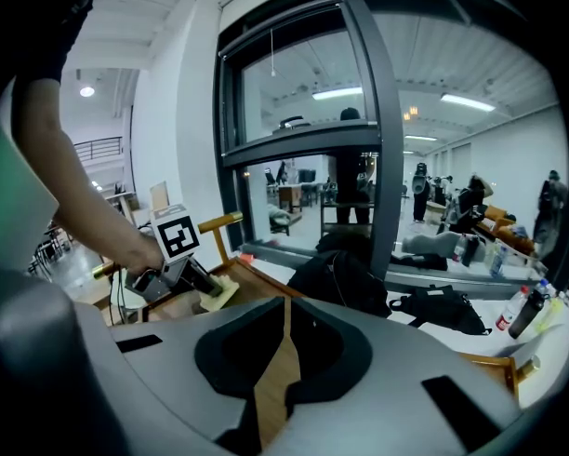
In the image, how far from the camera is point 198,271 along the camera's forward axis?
220 mm

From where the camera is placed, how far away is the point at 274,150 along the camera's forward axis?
626 mm

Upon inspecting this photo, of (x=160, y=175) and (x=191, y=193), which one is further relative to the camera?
(x=160, y=175)

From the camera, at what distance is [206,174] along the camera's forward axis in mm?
760

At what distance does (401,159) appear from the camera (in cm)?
36.1

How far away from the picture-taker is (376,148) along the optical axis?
436mm

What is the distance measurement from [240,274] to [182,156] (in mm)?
726

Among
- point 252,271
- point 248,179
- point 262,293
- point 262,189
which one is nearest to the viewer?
point 262,293

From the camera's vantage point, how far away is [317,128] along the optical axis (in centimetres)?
49.2

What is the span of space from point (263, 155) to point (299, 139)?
211mm

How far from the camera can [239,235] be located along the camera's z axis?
1.037 metres

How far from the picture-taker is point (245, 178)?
101.7cm

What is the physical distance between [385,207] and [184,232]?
1.886ft

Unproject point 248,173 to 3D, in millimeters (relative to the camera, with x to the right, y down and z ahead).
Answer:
(-276, -420, 1030)

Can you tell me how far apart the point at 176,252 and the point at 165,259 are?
0.019 meters

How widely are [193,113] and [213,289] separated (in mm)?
943

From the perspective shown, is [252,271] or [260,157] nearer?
[252,271]

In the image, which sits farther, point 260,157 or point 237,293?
point 260,157

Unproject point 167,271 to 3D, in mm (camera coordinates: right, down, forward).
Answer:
(-172, 63, 169)

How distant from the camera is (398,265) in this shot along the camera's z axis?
24.94 inches

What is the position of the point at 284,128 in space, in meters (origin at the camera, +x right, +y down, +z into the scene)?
(0.001, -0.473, 0.591)

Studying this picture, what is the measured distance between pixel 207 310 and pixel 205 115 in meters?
1.001

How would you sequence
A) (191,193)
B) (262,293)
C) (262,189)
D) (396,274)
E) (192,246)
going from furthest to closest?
(262,189), (191,193), (396,274), (262,293), (192,246)
